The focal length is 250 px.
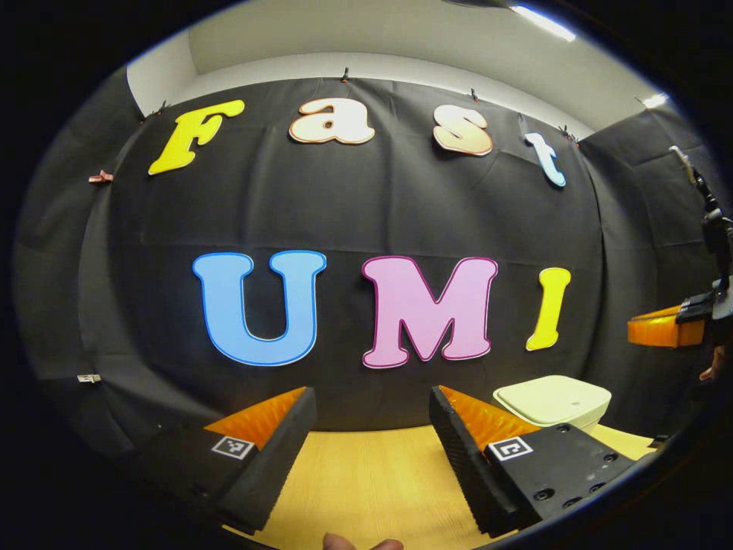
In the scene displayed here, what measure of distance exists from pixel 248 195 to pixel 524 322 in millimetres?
807

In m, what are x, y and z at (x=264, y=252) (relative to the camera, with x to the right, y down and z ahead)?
(-0.228, -0.058, 0.512)

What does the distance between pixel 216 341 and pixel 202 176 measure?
49.4cm

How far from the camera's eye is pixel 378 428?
59.9 cm

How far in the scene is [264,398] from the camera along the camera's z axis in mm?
538

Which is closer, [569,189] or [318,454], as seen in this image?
[318,454]

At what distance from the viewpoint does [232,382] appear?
1.707ft

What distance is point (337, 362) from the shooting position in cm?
53.5

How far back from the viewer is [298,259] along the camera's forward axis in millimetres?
510

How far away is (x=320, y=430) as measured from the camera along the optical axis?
1.935ft

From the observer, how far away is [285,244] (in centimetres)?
52.3

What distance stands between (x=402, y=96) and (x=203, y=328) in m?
0.978

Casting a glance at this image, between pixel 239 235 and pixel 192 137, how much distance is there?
482 mm

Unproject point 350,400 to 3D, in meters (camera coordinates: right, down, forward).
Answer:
(-0.044, 0.370, 0.558)

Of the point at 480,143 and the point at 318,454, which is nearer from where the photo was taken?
the point at 318,454

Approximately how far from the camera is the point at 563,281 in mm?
564

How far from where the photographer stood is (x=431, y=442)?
0.530 metres

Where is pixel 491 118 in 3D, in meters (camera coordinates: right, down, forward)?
(0.448, -0.649, 0.628)

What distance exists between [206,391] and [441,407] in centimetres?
70.7

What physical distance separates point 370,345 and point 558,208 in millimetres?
758
